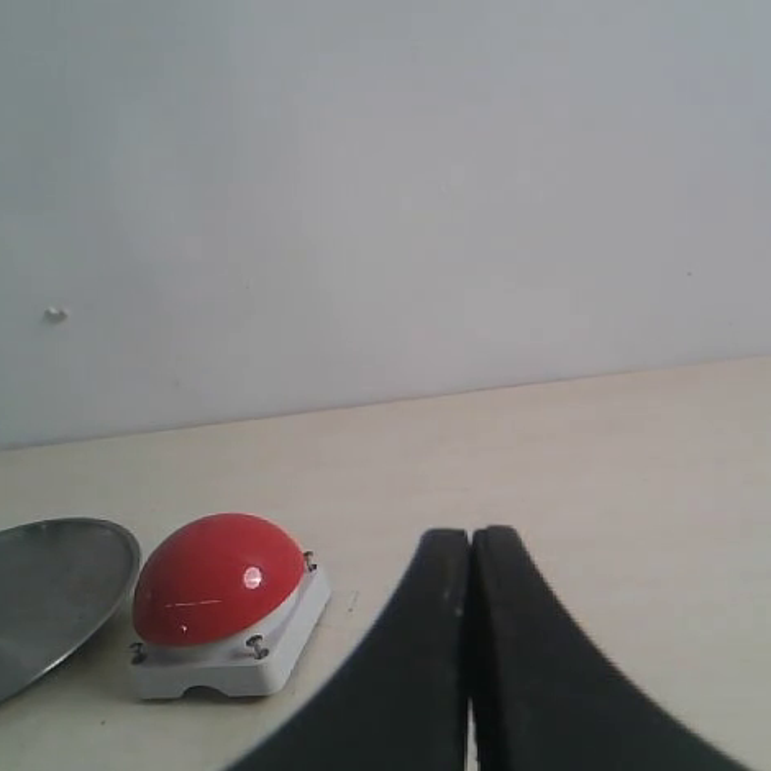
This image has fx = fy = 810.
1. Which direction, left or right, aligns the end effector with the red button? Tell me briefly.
Left, I think.
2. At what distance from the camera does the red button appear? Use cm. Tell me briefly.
Roughly 41.4 centimeters from the viewpoint.
